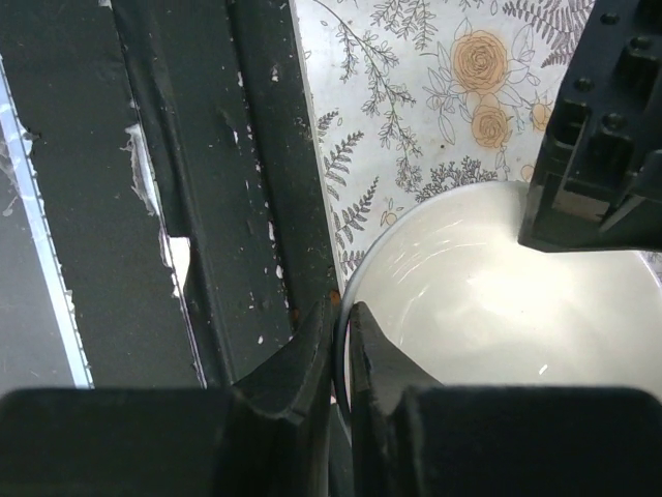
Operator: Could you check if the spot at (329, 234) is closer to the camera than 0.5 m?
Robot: Yes
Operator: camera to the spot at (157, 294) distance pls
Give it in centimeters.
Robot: 26.0 cm
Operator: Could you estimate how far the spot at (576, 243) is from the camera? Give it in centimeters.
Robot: 15.4 cm
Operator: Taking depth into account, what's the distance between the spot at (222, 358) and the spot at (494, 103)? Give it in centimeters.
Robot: 23.7 cm
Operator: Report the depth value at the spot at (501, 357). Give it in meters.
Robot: 0.180 m
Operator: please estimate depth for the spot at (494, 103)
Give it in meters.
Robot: 0.289 m
